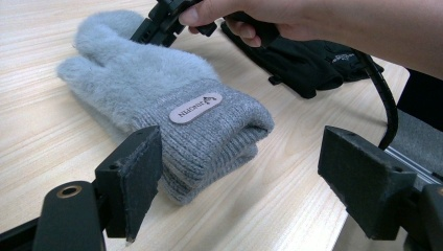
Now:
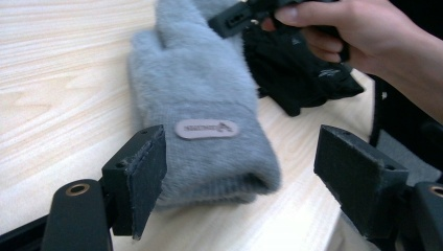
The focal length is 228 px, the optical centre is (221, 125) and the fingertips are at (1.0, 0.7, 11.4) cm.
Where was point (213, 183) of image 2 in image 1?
[227, 146]
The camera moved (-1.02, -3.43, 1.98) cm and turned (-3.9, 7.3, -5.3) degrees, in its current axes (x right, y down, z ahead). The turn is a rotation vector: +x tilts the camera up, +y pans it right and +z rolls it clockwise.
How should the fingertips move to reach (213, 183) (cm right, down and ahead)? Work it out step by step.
In image 1: (227, 146)
Lens distortion: small
With the camera's turn undone = (227, 146) rotated by (3.9, -7.3, 5.3) degrees = (197, 130)
Disparity in y = 130 - 183 = -53 px
Pixels from centre = 130 - 125 = 5 px
Depth = (focal length × move down - pixels from centre × move ahead) / disparity = (228 × (-3.43) - 5 × 1.98) / (-53) = (-782.04 - 9.9) / (-53) = -791.94 / (-53) = 14.9 cm
Right of the camera = (x - centre x) × depth / focal length = (213 - 221) × 14.9 / 228 = -0.5 cm
Down from the camera = (y - centre y) × depth / focal length = (183 - 125) × 14.9 / 228 = 3.8 cm
Offset = (right, down, depth) - fingertips = (-0.5, 3.8, 14.9) - (1.0, 0.7, 11.4) = (-1.5, 3.1, 3.5) cm
Between the fingers? no
